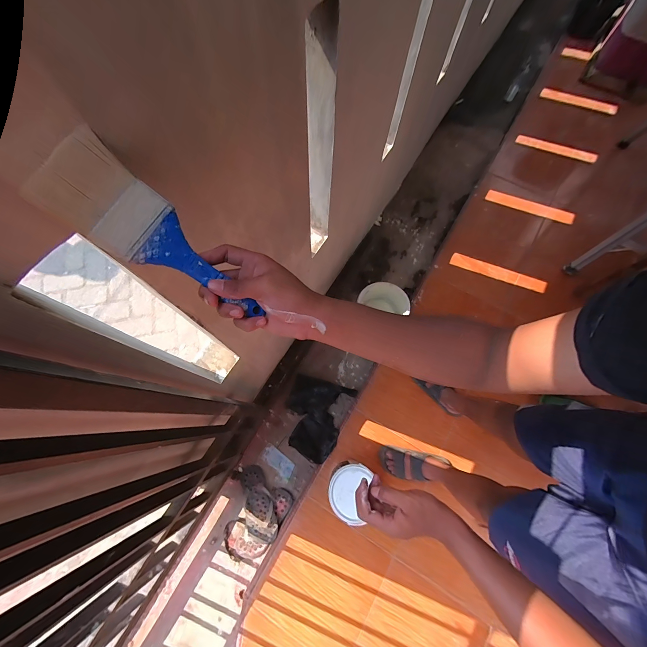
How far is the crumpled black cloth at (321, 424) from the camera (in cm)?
126.1
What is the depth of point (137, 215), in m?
0.28
